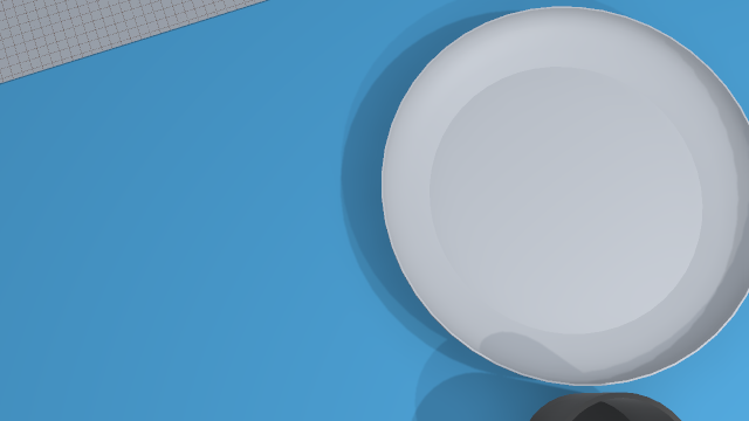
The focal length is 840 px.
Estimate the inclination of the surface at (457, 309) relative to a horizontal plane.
24°
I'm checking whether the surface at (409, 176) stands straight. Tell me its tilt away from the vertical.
67°
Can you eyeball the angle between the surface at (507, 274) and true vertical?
90°
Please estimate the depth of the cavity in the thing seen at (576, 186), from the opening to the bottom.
2.4 centimeters
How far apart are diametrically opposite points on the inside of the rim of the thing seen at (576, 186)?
24.4 centimeters
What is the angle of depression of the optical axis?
77°
